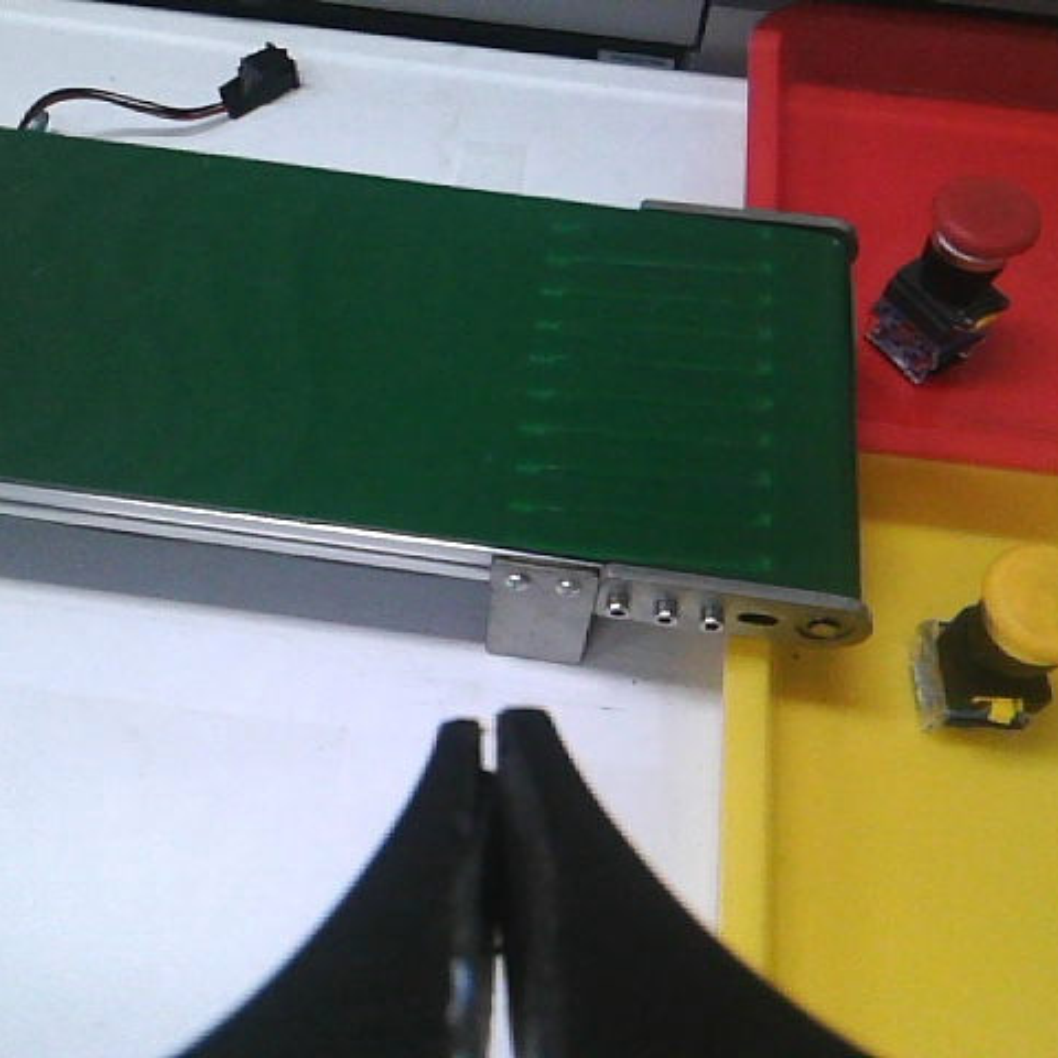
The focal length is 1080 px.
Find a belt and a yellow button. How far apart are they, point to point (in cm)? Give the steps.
Belt: at (316, 351), depth ≈ 36.3 cm
Yellow button: at (1041, 616), depth ≈ 30.9 cm
Gap across the image ≈ 23.1 cm
Depth gap = 36.3 − 30.9 = 5.4 cm
Total distance = √(gap across the image² + depth gap²) = √(23.1² + 5.4²) = 23.7 cm
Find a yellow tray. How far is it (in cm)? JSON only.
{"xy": [935, 880], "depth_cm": 33.9}
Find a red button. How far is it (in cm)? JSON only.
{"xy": [979, 230], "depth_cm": 38.3}
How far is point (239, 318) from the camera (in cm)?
37.0
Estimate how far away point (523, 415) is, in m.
0.351
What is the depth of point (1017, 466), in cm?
38.5
